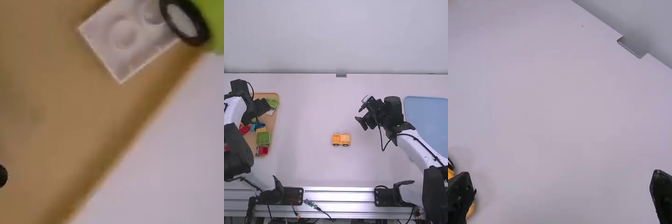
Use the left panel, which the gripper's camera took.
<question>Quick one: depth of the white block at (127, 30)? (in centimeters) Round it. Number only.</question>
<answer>19</answer>
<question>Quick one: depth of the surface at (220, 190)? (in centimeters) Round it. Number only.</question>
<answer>23</answer>
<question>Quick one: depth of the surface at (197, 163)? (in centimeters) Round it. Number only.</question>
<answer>22</answer>
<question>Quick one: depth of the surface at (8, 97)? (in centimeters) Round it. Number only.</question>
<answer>19</answer>
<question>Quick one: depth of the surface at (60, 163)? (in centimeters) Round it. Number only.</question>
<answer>20</answer>
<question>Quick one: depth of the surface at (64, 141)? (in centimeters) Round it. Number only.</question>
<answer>20</answer>
